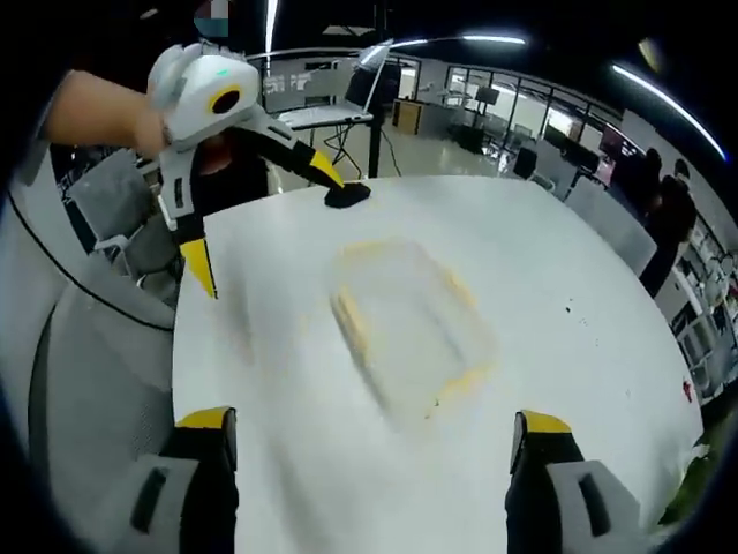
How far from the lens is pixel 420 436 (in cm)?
20.4

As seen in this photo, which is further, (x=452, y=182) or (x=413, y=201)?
(x=452, y=182)

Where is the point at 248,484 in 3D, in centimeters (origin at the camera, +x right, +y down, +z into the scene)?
(-11.5, 17.9, 15.5)

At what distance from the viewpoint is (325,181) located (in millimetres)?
223

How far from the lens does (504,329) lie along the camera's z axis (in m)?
0.29

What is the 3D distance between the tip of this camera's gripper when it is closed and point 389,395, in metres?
0.11

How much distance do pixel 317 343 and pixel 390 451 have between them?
141mm

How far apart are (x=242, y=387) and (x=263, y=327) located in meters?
0.08

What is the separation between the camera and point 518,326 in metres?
0.30

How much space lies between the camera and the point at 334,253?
1.202 feet

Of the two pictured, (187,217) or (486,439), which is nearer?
(187,217)

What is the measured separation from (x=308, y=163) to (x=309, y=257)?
0.568 feet

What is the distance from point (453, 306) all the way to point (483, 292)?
6.3 centimetres

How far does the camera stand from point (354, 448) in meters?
0.20

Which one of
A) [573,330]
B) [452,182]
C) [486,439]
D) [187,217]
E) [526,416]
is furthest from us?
[452,182]

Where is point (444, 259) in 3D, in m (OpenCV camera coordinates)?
(0.119, -0.058, 0.376)

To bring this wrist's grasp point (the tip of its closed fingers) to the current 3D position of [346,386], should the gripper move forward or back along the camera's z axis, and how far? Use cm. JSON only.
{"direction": "forward", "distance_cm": 10.8}

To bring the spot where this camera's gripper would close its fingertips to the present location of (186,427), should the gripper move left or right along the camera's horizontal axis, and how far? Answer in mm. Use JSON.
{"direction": "left", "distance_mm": 86}

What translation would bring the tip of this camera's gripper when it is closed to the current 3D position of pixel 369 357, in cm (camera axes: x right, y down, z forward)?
(-1.2, 1.2, 13.1)

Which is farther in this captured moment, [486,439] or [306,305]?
[306,305]

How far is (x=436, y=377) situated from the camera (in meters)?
0.25

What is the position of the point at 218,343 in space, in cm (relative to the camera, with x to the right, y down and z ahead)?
(-18.5, 5.9, 25.1)

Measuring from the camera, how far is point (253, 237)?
38.6 centimetres

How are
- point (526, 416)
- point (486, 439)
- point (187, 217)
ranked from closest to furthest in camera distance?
point (526, 416) → point (187, 217) → point (486, 439)

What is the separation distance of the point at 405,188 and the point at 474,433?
1.712ft

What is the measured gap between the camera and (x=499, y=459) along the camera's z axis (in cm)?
18.3

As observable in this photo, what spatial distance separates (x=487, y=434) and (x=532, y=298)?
0.24 meters
